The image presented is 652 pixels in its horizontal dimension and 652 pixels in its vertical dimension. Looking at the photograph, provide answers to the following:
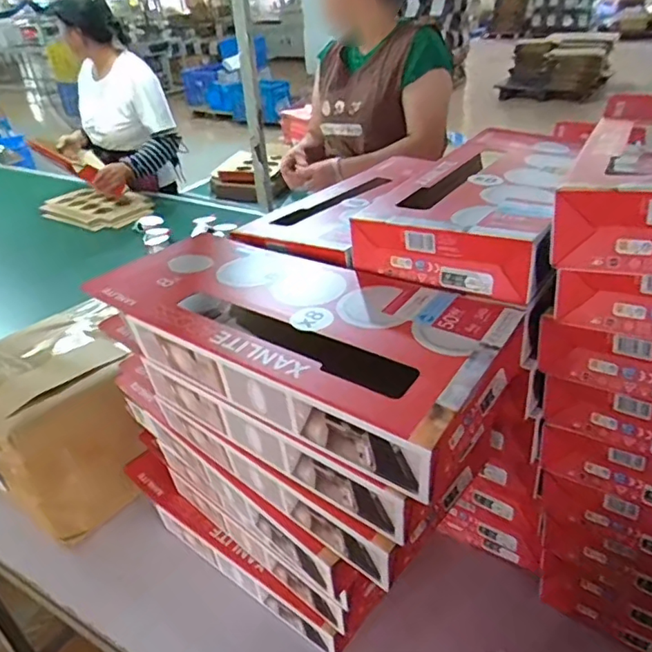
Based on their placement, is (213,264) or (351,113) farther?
(351,113)

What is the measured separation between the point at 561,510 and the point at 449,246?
0.321 metres

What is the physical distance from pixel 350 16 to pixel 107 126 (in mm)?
953

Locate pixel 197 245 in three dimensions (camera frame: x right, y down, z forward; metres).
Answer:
(-0.154, -0.096, 0.654)

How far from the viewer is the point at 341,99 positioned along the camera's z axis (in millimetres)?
1501

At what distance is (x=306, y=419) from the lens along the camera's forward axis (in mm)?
431

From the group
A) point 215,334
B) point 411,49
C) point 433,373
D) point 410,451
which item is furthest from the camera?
point 411,49

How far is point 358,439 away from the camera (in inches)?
15.76

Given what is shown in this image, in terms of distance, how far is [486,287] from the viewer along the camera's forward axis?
19.79 inches

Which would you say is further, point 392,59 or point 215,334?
point 392,59

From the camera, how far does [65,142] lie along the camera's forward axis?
2005mm

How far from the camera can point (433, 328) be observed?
465 mm

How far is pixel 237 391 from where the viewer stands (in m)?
0.473

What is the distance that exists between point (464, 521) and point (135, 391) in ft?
1.522

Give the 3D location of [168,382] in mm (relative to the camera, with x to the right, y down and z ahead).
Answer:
(-162, 59, 561)

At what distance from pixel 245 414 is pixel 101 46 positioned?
186.1 cm

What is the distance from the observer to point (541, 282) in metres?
0.473

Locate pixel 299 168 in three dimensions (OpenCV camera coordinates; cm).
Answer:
(-7.3, -43.0, 149.3)

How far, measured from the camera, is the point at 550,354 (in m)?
0.509

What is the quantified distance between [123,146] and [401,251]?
174.0 centimetres

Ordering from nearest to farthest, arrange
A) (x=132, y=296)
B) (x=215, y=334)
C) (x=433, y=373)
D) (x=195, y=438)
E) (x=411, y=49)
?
(x=433, y=373) → (x=215, y=334) → (x=132, y=296) → (x=195, y=438) → (x=411, y=49)

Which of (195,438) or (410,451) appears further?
(195,438)

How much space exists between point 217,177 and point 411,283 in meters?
1.626
